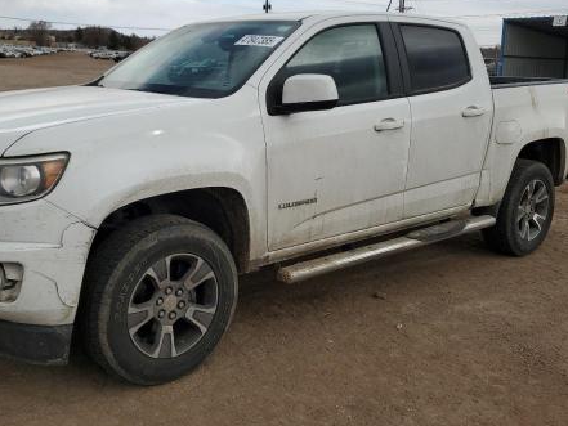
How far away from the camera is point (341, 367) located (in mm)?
3512

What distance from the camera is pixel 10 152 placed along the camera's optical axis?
8.74 feet

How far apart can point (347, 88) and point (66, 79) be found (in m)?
34.1

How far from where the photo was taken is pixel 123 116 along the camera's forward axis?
3.00 metres

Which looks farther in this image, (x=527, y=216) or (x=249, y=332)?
(x=527, y=216)

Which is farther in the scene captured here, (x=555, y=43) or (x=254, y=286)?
(x=555, y=43)

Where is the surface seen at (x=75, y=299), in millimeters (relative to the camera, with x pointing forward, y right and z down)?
(2823, -908, 376)

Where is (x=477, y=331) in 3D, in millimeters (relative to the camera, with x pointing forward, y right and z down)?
(4038, 1149, 705)

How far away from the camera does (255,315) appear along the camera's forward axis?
13.6ft

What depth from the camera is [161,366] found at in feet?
10.4

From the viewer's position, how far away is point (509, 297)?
4.61 metres

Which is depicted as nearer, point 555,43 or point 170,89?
point 170,89

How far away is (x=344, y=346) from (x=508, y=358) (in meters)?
0.88

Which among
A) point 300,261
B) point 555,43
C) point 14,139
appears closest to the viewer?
point 14,139

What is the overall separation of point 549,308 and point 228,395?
2.38 metres

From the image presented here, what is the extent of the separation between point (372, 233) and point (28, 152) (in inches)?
89.2

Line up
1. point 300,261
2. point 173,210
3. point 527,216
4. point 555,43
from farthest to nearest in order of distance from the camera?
point 555,43
point 527,216
point 300,261
point 173,210

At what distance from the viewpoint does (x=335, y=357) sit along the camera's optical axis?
3620 millimetres

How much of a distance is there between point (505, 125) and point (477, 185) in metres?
0.54

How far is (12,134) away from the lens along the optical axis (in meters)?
2.72

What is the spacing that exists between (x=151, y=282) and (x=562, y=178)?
4.16 meters

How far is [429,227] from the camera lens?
470 centimetres

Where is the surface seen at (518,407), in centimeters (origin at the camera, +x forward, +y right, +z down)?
(320, 110, 91)
